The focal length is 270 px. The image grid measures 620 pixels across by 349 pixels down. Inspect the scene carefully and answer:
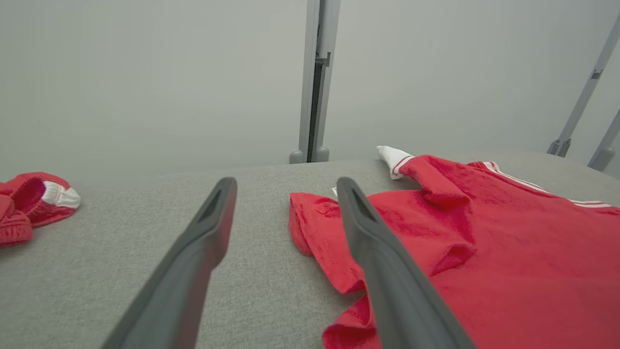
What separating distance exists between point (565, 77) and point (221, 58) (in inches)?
44.48

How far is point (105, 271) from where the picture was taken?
20.8 centimetres

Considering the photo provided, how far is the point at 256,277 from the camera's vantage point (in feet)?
0.706

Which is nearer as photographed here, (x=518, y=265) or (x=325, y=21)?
(x=518, y=265)

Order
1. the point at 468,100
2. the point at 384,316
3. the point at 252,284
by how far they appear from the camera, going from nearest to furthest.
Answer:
the point at 384,316
the point at 252,284
the point at 468,100

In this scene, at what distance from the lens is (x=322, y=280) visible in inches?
8.58

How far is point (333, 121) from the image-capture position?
757mm

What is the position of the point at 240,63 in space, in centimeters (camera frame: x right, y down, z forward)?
(-16.1, -25.8, 61.1)

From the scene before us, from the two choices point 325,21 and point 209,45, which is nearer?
point 209,45

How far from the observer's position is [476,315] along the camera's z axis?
18.4 cm

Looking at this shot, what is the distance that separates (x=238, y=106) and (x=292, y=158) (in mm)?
203

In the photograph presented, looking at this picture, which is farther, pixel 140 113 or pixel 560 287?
pixel 140 113

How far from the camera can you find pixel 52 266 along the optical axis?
0.677 ft

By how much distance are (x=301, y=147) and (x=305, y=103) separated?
0.120 meters

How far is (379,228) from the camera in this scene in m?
0.079

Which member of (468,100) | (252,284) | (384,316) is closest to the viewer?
(384,316)

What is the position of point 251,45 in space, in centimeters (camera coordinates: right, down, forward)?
(-13.4, -29.4, 60.3)

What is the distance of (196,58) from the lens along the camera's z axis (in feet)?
1.899

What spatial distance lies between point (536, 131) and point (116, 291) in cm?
129.7

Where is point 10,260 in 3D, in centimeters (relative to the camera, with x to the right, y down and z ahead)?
(-27.3, 7.8, 20.8)

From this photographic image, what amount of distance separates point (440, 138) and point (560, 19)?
1.625ft

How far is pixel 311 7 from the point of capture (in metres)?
0.613

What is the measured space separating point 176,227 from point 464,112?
909mm
